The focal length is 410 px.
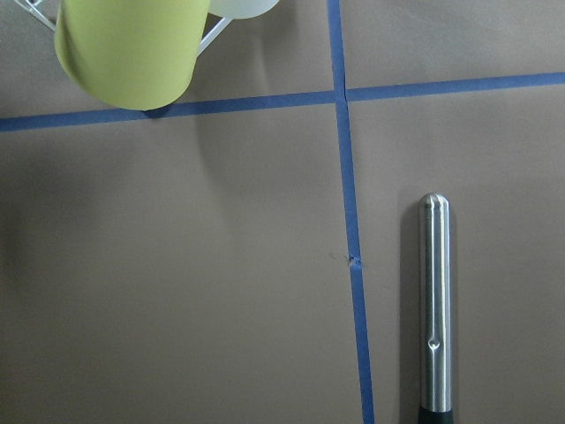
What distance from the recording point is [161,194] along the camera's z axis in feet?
1.053

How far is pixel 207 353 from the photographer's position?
0.332 meters

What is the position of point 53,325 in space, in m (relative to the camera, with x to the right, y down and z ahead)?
(-0.180, 0.087, 0.322)

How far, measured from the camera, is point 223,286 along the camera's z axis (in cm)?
32.9

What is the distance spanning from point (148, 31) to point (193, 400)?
27.8 centimetres

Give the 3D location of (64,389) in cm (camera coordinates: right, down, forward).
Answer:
(-17.3, 13.9, 32.5)

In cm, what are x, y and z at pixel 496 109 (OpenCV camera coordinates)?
(17.5, -8.6, 33.6)

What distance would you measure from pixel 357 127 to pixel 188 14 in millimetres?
180

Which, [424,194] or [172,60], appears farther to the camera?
[424,194]

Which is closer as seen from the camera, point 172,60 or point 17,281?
point 172,60

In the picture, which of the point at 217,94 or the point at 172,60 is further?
the point at 217,94

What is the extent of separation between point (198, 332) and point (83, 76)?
0.680 ft

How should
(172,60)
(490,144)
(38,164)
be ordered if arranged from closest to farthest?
(172,60) < (38,164) < (490,144)

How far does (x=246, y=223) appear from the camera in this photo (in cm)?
32.7

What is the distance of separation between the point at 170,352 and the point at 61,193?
15.0cm

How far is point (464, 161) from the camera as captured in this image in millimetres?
337

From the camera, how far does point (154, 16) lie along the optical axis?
17.4 cm

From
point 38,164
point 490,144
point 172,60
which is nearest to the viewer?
point 172,60

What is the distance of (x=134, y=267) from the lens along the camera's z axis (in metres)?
0.323

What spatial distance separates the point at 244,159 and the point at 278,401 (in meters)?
0.200

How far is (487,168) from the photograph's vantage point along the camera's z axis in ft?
1.110

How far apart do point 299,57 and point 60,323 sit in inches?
11.05

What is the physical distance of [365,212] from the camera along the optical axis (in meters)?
0.333
